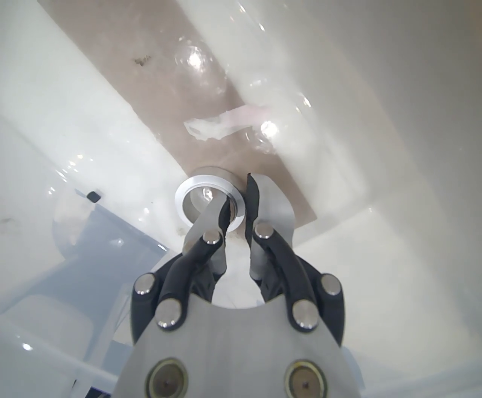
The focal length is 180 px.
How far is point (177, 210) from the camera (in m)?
0.13
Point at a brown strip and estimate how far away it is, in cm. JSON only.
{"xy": [158, 87], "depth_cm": 10.0}
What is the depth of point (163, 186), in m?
0.13
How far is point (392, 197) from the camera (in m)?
0.12
